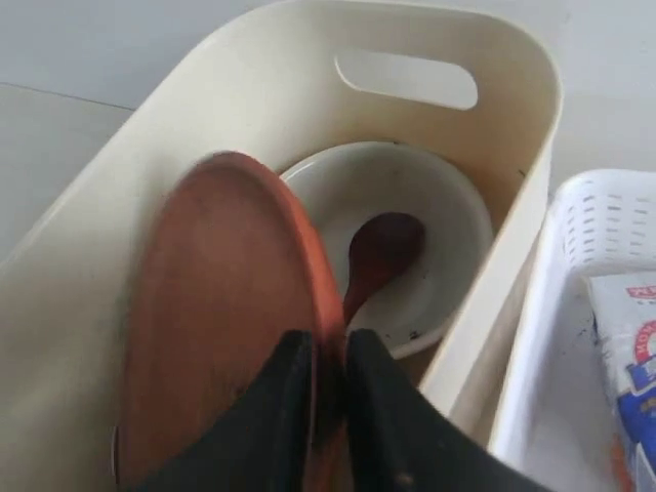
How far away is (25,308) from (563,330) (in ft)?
0.786

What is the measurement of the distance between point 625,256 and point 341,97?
6.13 inches

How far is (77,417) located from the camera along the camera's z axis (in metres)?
0.242

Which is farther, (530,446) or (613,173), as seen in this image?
(530,446)

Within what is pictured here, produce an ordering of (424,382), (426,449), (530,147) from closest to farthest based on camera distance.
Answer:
(426,449), (424,382), (530,147)

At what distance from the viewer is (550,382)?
234mm

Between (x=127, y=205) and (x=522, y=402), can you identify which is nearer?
(x=522, y=402)

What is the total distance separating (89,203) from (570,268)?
8.62 inches

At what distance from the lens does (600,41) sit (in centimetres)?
19.9

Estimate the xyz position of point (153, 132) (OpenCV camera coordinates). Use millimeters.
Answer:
(-82, -44, 240)

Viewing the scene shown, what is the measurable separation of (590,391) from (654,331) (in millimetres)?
60

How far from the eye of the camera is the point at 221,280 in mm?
181

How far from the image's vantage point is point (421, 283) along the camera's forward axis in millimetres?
277

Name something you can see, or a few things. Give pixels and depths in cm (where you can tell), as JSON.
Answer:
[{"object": "bin", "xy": [513, 134], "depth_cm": 21.7}, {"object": "white bowl", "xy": [451, 215], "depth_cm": 26.6}, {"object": "brown wooden plate", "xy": [227, 319]}, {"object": "dark wooden spoon", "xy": [381, 251], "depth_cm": 27.7}]

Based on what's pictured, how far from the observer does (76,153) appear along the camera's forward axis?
507 mm

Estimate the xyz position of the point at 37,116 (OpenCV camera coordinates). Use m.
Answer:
(-0.325, -0.124, 0.576)

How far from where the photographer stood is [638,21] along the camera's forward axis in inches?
7.24

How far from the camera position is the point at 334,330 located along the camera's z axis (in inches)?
4.38
